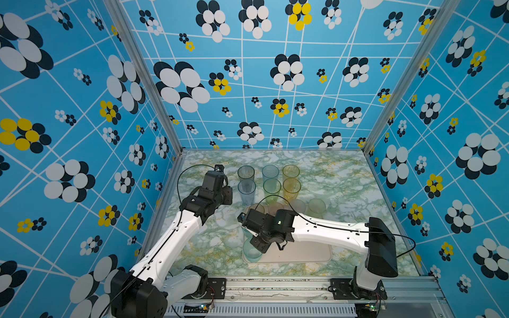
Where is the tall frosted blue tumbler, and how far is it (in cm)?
(268, 171), 100.2 cm
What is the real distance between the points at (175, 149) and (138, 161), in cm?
36.4
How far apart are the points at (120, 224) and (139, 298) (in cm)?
49.3
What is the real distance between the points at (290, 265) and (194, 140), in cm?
89.1
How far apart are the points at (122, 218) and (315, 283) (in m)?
0.813
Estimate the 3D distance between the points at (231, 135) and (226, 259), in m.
0.691
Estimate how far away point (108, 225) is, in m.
0.711
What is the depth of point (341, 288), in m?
0.748
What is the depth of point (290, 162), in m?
1.170
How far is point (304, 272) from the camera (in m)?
0.794
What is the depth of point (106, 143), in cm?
69.9
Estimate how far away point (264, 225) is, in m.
0.571
